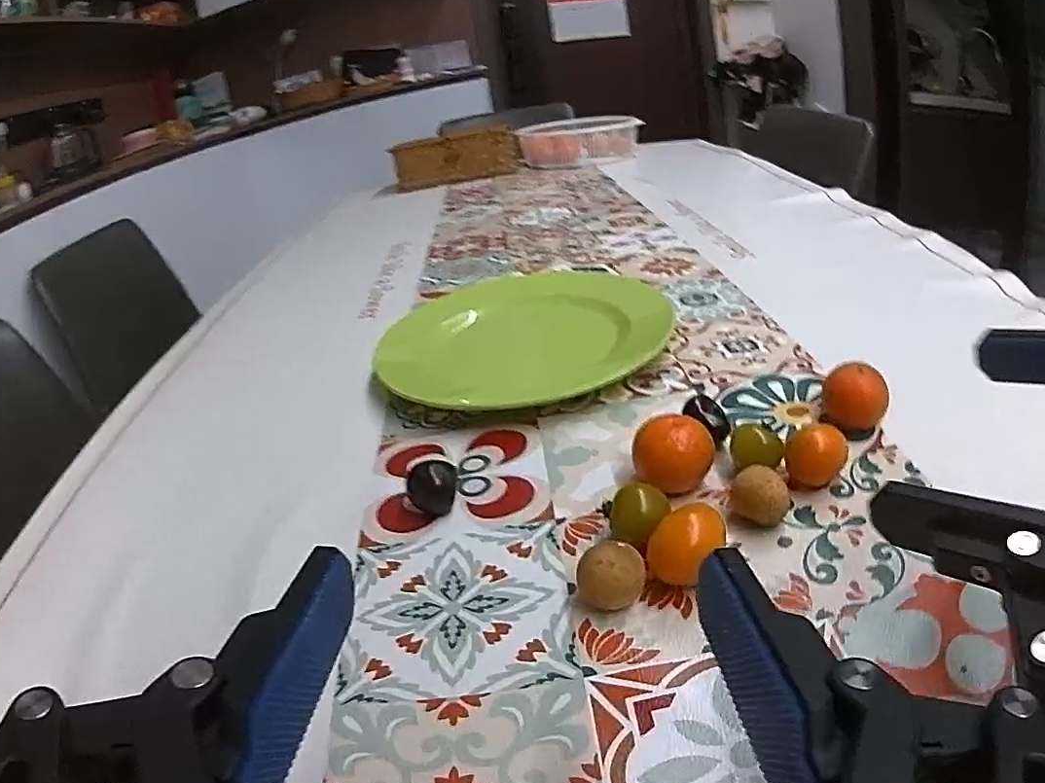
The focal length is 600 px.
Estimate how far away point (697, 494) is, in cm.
28.1
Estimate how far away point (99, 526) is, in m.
0.329
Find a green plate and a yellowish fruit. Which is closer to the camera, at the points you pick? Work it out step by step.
Green plate: at (560, 334), depth ≈ 44.8 cm
Yellowish fruit: at (609, 575), depth ≈ 21.9 cm
Depths: 21.9 < 44.8
Answer: yellowish fruit
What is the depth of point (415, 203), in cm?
104.9
